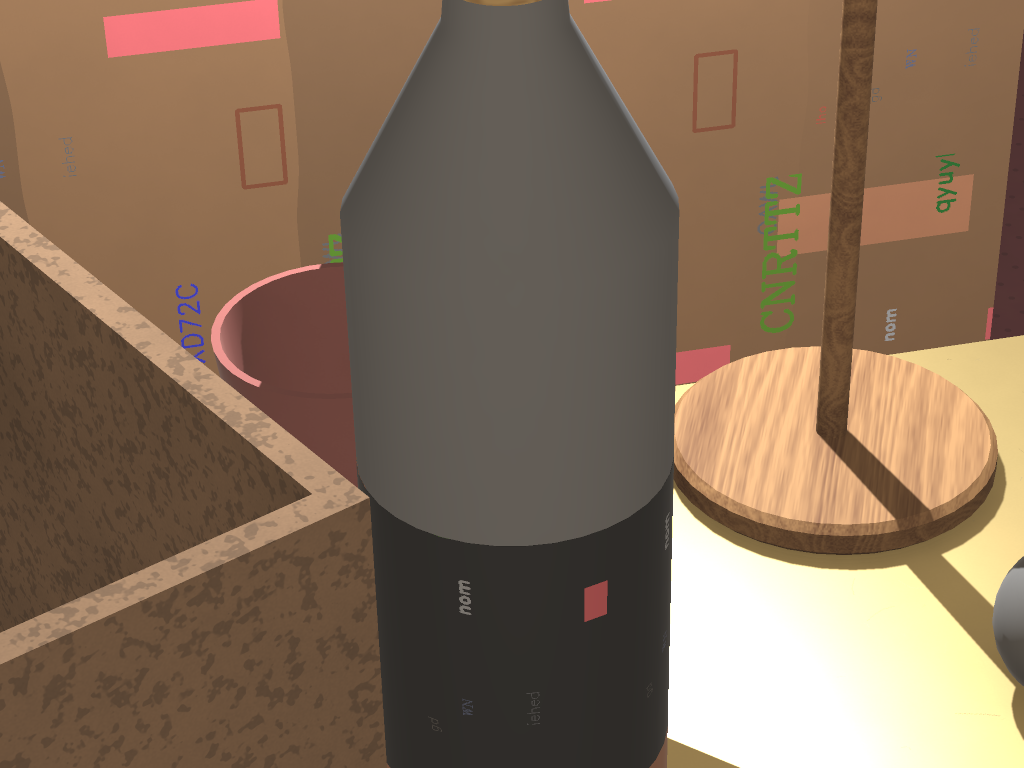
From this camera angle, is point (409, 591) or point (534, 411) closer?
point (534, 411)

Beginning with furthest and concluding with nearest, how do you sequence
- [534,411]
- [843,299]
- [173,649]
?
[843,299]
[534,411]
[173,649]

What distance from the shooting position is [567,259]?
1.890 feet

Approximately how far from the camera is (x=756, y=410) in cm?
92.0

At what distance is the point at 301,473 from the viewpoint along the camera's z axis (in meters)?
0.53

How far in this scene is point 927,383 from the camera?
3.064 feet

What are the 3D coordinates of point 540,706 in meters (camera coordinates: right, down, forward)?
(0.008, 0.089, 0.648)

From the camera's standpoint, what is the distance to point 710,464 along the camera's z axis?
0.89 meters

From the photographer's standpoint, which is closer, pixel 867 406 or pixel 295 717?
pixel 295 717

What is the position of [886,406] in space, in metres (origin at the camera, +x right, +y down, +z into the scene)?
(0.146, 0.009, 0.921)

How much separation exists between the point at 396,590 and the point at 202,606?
0.14m

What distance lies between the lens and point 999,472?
90.6 cm

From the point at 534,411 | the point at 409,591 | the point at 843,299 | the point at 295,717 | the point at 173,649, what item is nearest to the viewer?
the point at 173,649

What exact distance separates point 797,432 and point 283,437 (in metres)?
0.40

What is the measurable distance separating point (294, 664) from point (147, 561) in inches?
4.09

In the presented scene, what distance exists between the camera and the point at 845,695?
0.80 m

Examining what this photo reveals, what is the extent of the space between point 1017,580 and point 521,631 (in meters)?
0.22

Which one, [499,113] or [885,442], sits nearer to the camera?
[499,113]

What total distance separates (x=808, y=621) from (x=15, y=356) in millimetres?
316

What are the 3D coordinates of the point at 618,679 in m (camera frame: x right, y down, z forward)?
(0.030, 0.082, 0.655)

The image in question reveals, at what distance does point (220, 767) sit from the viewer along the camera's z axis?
53.4cm

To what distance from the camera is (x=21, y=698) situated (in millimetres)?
488

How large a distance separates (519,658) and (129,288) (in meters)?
0.70
